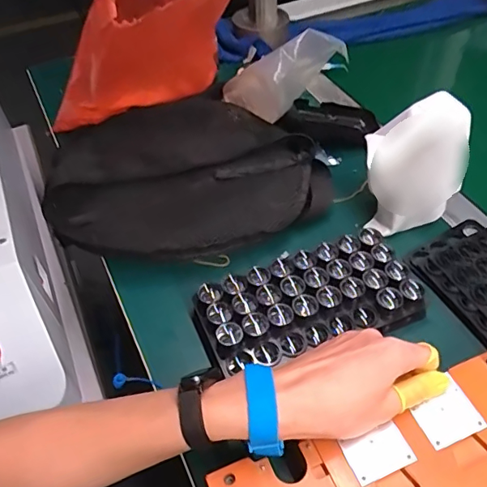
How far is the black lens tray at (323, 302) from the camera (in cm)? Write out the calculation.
Opposite edges: (198, 337), (410, 270)
Real size ≈ 20.1 cm
Size in pixels = √((410 − 198)² + (337 − 270)²) = 222 px
Focal length ≈ 480 px
Distance = focal length × real size / size in pixels = 480 × 20.1 / 222 = 43.5 cm
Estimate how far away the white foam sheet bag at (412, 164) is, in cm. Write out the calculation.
Opposite edges: (420, 100), (420, 227)
Real size ≈ 12.6 cm
Size in pixels = 227 − 100 = 127 px
Distance = focal length × real size / size in pixels = 480 × 12.6 / 127 = 47.6 cm
